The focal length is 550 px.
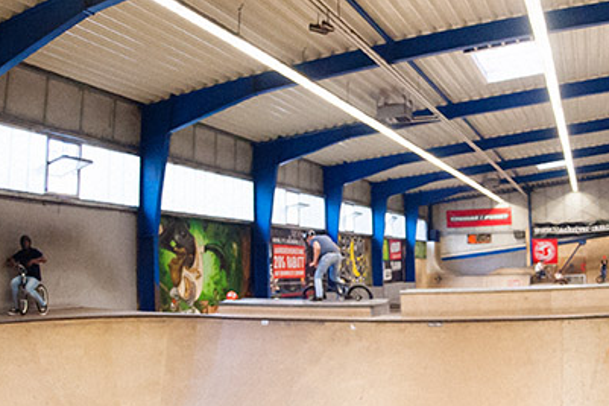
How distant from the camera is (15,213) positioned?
10.3 m

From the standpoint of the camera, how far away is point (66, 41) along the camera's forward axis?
9700 mm

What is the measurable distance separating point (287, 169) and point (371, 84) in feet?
19.5

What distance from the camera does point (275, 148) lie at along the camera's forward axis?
15.0 meters

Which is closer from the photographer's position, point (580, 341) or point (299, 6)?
point (580, 341)

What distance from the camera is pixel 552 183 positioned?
2228cm

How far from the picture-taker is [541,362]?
455 centimetres

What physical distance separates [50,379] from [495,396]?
4116 millimetres

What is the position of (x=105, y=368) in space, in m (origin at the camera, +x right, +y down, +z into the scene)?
(-1.89, 1.67, 6.05)

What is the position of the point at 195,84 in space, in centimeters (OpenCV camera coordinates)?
(-197, -237, 1150)

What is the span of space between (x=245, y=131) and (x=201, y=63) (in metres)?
3.93

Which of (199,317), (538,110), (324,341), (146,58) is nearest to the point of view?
(324,341)

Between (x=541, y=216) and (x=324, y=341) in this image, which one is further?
(x=541, y=216)

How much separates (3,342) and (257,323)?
231 cm

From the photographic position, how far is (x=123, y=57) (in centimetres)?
1027

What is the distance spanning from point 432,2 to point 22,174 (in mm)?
7442

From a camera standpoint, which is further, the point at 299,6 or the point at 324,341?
the point at 299,6

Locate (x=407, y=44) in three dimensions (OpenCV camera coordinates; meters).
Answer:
(1.91, -2.77, 9.35)

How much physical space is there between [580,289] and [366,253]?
13293 mm

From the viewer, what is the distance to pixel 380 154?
679 inches

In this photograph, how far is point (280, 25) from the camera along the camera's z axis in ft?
29.3

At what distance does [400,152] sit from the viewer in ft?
56.0

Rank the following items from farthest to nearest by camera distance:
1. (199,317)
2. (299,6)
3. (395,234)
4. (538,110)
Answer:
(395,234) > (538,110) > (299,6) > (199,317)
